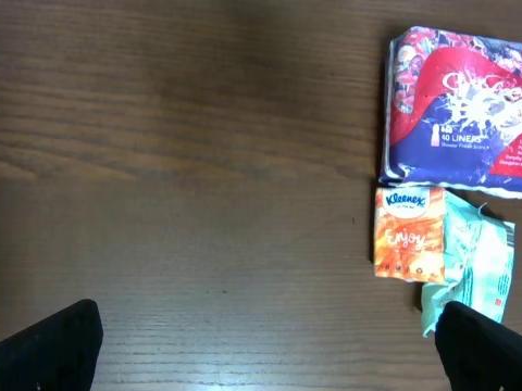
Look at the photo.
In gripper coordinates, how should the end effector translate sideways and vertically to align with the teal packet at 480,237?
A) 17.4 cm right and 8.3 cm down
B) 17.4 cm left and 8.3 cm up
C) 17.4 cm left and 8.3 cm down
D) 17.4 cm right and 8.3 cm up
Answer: A) 17.4 cm right and 8.3 cm down
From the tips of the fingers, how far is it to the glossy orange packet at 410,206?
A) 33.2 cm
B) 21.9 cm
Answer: B) 21.9 cm
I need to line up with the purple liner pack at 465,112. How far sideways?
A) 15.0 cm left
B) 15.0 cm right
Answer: B) 15.0 cm right
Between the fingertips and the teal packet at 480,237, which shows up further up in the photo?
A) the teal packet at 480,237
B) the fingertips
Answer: A) the teal packet at 480,237
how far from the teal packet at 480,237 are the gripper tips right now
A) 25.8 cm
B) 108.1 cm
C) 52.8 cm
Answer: A) 25.8 cm
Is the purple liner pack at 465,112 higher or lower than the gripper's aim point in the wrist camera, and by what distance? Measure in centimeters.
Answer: 1.3 cm up.
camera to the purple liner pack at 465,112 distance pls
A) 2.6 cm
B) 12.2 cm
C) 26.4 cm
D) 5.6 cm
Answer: C) 26.4 cm
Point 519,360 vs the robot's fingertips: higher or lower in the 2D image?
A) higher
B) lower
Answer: B) lower
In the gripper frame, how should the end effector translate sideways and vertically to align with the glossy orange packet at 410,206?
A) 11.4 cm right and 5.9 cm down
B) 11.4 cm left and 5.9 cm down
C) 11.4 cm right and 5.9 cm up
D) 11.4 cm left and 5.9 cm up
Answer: A) 11.4 cm right and 5.9 cm down
